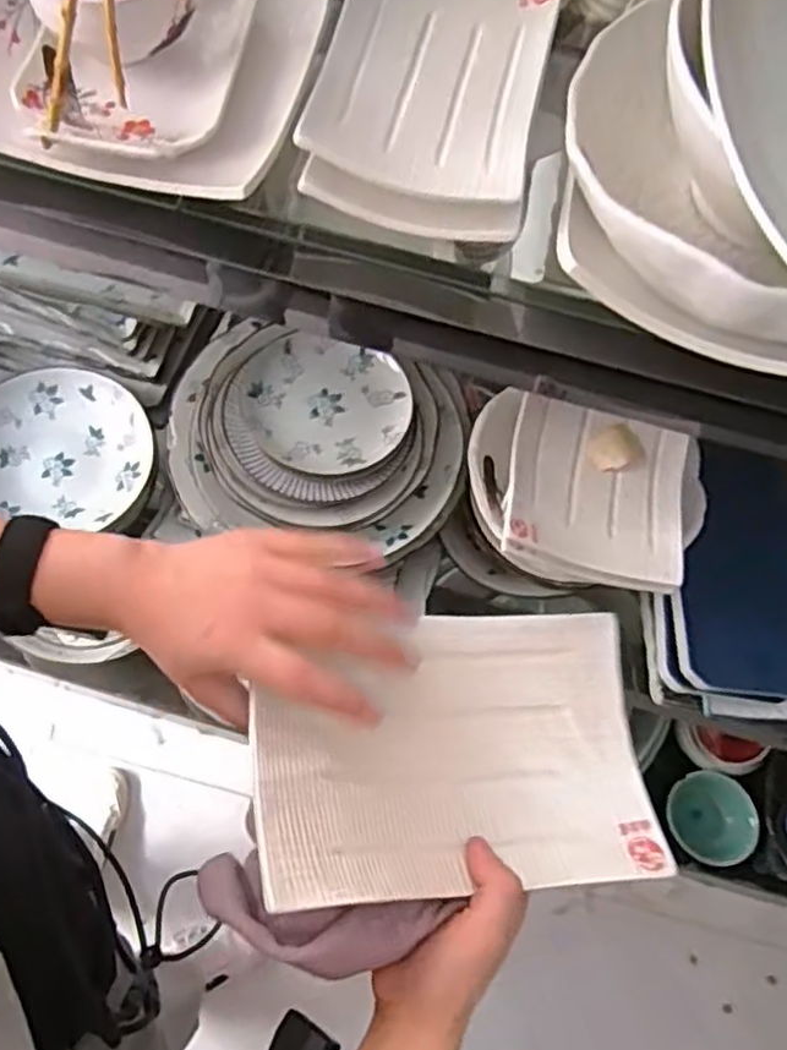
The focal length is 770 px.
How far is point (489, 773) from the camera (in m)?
0.392
